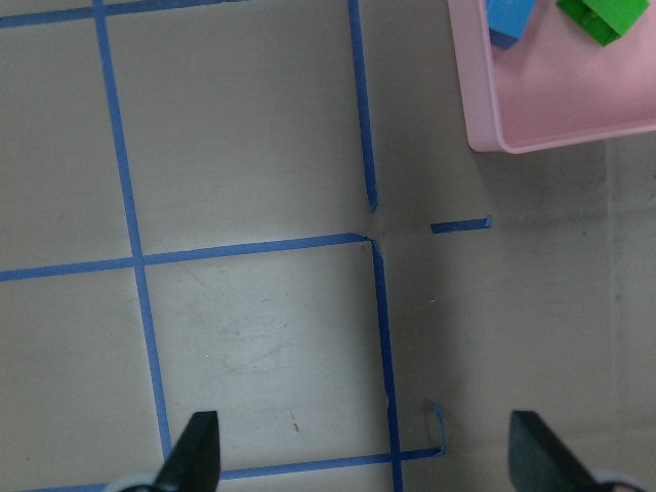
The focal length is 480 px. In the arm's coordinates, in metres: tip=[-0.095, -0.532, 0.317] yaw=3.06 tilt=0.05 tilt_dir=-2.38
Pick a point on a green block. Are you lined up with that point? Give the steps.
Green block: at (607, 19)
Where the gripper would land: (335, 280)
Gap right in the image ≈ 0.245 m
Gap up in the image ≈ 0.234 m
Image right, in the arm's axes = (cos(yaw), sin(yaw)) = (cos(3.06), sin(3.06)) = (-0.997, 0.082)
Image up, in the arm's axes = (-sin(yaw), cos(yaw)) = (-0.082, -0.997)
Move = gap right · image right + gap up · image up = 0.245 · (-0.997, 0.082) + 0.234 · (-0.082, -0.997) = (-0.263, -0.213) m
Target = tip + move = (-0.095, -0.532) + (-0.263, -0.213) = (-0.358, -0.745) m
Distance to move = √((-0.263)² + (-0.213)²) = 0.338 m
Lined up (within 0.02 m)? 0.338 ≥ 0.02, so no
